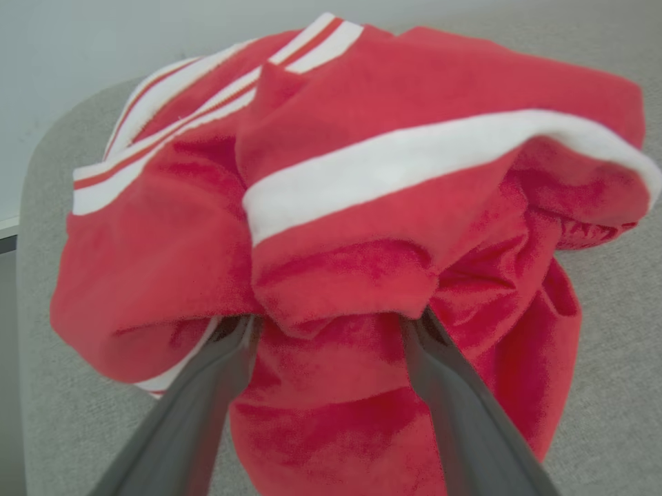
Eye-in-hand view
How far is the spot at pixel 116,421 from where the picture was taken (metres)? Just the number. 0.139
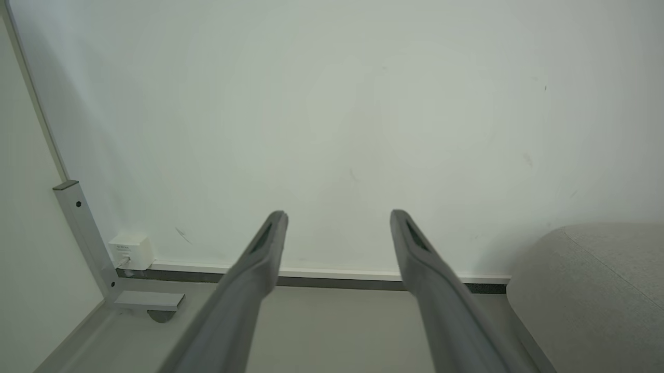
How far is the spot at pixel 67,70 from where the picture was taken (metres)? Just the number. 0.544
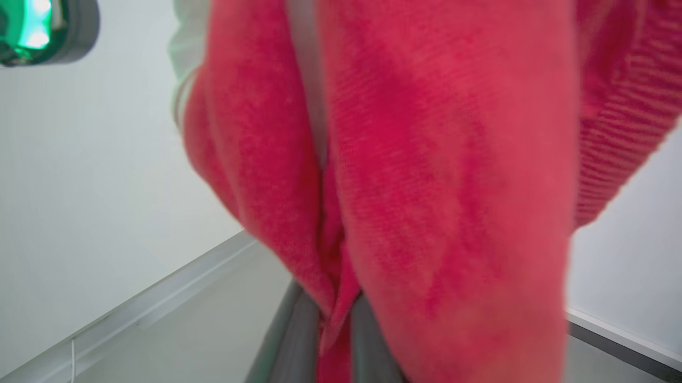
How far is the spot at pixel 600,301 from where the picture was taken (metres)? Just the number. 0.467
